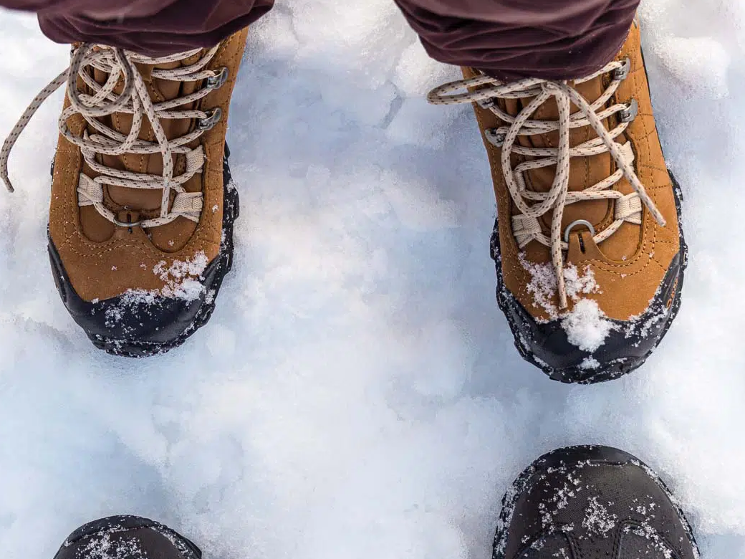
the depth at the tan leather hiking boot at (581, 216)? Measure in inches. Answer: 25.7 in
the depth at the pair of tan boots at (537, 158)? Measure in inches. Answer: 25.8 in
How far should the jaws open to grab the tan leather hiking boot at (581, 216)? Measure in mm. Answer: 102 mm
